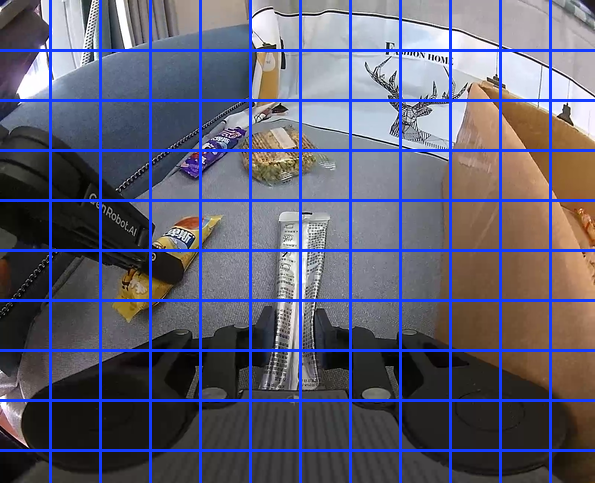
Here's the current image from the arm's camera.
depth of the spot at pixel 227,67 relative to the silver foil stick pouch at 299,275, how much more 17.9 cm
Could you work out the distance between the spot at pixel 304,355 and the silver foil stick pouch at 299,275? 5.0 cm
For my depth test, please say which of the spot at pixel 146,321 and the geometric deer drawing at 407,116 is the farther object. the geometric deer drawing at 407,116
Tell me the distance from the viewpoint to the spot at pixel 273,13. 36.9 cm
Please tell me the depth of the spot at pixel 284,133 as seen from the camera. 31.0 cm
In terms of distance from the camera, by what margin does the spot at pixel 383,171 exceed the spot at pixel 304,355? 17.6 cm
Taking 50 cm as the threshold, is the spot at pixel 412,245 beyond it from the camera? nope
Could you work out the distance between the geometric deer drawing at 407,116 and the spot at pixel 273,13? 31.2 cm
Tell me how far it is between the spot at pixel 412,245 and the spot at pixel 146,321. 22.5 cm
